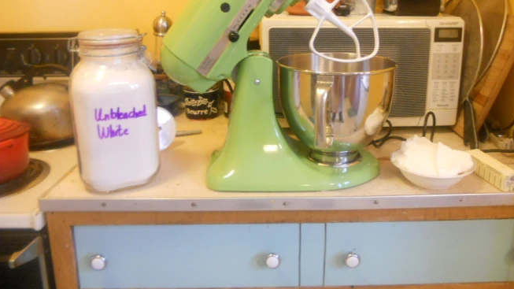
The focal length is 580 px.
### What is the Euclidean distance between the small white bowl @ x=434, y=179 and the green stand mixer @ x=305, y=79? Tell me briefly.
Approximately 29.5 cm.

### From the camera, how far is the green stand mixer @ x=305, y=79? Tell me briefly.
It's roughly 107.3 cm from the lens.

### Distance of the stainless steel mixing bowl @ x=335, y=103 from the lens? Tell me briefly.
Roughly 105.7 cm.

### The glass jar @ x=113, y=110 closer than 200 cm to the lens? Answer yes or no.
Yes.

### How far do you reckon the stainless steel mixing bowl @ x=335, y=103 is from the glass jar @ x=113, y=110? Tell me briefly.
It's about 39.5 cm.

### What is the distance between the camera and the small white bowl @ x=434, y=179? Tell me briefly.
104.8 cm.

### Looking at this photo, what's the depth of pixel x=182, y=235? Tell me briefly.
Looks like 108.2 cm.

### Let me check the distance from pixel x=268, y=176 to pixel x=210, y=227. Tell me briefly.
About 14.3 cm, straight-line.

